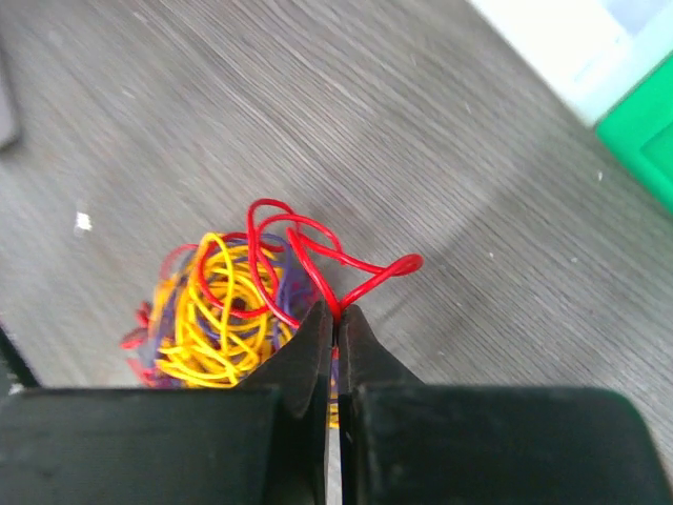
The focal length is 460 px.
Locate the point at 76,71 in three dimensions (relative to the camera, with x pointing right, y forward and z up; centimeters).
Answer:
(-16.4, 28.8, 11.4)

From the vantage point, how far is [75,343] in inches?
11.21

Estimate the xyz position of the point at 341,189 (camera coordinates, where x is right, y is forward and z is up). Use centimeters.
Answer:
(0.2, 22.2, 3.0)

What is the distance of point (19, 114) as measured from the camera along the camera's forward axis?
30.6cm

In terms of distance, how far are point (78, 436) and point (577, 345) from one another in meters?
0.194

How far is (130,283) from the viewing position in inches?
10.60

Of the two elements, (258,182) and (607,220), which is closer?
(607,220)

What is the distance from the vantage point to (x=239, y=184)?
0.799ft

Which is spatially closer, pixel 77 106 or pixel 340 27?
pixel 340 27

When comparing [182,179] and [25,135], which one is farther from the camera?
[25,135]

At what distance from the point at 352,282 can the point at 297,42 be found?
0.125 metres

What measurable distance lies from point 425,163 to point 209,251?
4.24 inches

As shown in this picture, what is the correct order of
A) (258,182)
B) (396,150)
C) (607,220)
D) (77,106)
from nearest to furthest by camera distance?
(607,220)
(396,150)
(258,182)
(77,106)

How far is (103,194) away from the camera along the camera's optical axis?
27.8 centimetres

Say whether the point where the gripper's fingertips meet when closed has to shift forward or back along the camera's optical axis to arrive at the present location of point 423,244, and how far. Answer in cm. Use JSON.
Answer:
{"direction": "forward", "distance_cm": 5.9}

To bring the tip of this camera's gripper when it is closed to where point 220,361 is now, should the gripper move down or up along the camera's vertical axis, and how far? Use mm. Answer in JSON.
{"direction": "down", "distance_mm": 26}

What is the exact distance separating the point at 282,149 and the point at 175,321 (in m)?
0.099

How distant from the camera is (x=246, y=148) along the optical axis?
24.2 centimetres

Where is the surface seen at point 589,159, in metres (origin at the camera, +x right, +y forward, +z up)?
(0.104, 0.184, 0.038)

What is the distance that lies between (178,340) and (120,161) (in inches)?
5.24

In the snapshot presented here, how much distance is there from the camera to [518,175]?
0.193 metres

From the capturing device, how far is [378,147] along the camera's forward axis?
0.216 meters

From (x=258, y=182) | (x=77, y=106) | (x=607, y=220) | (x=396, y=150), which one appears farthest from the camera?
(x=77, y=106)

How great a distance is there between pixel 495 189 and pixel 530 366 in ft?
0.253

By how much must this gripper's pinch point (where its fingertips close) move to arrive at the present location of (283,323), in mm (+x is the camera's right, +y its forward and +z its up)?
(-22, 47, -11)

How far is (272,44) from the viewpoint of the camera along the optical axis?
0.779 ft

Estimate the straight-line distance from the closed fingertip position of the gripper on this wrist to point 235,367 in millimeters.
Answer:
66
